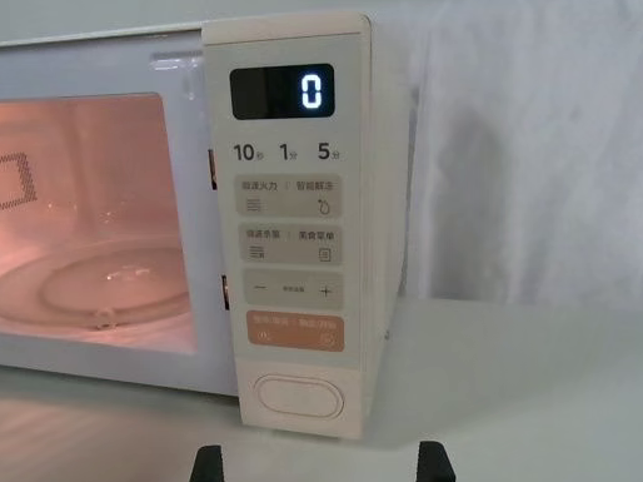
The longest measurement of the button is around 0.056 m.
